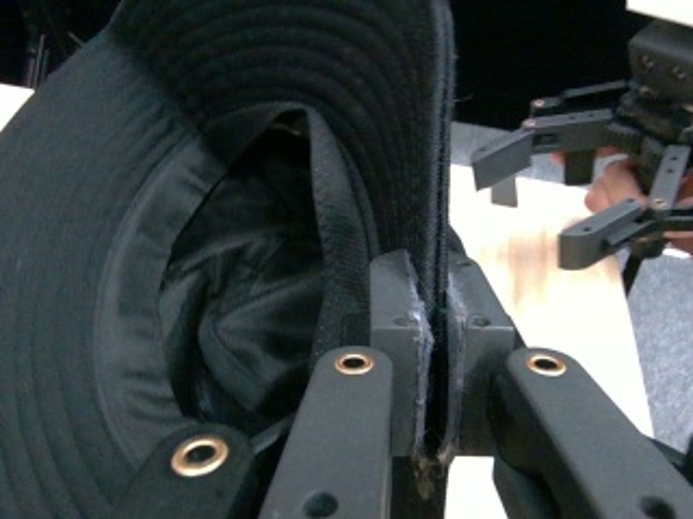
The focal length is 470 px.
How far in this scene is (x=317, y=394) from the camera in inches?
2.44

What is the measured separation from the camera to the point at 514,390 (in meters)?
0.06

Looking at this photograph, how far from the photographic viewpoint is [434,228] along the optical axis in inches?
3.57

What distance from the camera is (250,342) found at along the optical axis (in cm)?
24.6

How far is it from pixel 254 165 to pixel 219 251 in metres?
0.05

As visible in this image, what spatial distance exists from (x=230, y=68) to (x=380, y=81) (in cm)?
9.3

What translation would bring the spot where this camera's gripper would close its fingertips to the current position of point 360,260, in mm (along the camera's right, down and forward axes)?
(-12, -7, 67)

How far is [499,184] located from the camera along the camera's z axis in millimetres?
369

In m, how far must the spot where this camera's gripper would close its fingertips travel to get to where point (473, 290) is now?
0.03

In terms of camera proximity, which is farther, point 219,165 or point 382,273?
point 219,165

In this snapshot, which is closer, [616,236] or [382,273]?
[382,273]

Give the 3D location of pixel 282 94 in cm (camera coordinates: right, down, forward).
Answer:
(-2.7, -7.1, 20.4)

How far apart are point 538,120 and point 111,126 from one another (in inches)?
9.20

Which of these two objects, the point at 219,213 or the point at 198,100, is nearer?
the point at 198,100

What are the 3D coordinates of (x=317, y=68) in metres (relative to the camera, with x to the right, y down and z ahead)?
(-0.011, -0.074, 0.183)

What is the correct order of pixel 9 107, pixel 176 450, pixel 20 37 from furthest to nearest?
pixel 20 37 → pixel 9 107 → pixel 176 450

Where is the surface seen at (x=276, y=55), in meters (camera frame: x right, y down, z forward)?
(-0.029, -0.084, 0.196)

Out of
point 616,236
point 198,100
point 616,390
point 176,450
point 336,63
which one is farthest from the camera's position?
point 616,390

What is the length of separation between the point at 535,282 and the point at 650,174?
0.10 meters

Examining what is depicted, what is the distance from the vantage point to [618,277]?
31.4 centimetres

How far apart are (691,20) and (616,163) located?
90 millimetres

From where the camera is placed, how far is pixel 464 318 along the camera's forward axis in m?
0.08

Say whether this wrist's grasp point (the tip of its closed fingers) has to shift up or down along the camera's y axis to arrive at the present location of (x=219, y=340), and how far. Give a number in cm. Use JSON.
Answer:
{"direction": "down", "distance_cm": 3.4}

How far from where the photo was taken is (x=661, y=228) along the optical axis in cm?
20.7

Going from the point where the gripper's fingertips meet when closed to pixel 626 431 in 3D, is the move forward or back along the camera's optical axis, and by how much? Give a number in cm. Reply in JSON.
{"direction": "back", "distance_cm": 6.0}

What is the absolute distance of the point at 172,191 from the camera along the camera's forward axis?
0.812ft

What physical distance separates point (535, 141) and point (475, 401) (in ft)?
0.76
